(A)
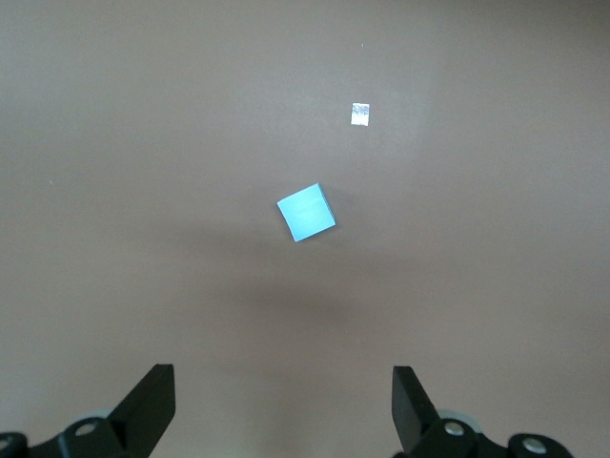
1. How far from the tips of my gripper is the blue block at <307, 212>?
13.9 in
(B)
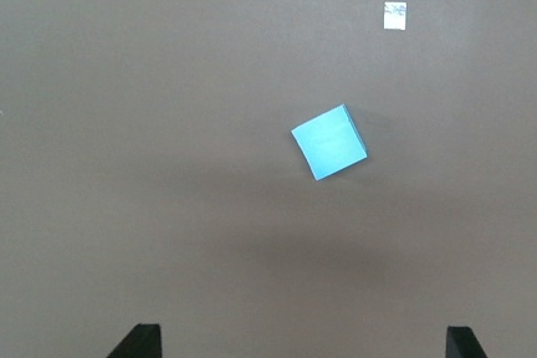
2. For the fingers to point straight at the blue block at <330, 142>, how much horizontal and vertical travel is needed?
Right by 0.1 in, then up by 1.7 in
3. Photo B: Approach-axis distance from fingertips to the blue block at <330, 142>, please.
13.9 in
